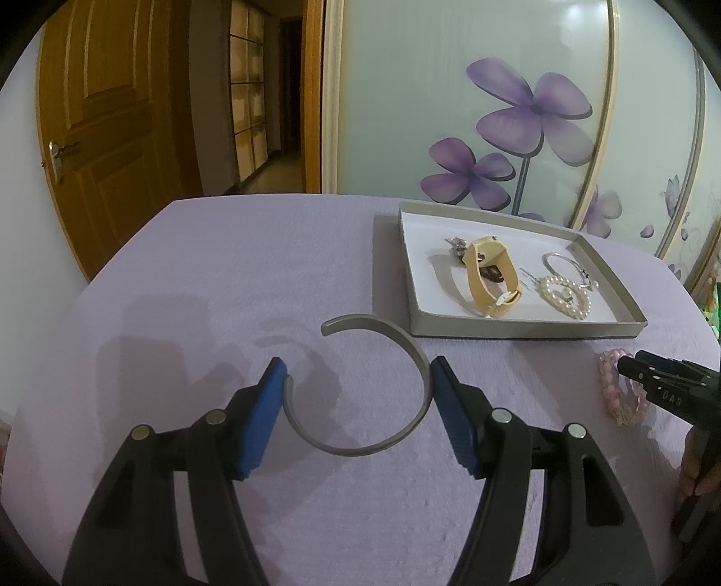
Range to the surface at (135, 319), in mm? Around 196 mm
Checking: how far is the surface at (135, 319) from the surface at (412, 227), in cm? Around 31.9 cm
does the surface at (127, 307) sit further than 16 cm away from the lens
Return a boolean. True
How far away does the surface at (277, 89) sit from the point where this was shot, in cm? Around 252.7 cm
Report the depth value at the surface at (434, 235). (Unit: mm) Around 316 mm
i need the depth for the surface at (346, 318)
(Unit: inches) Around 5.5 in
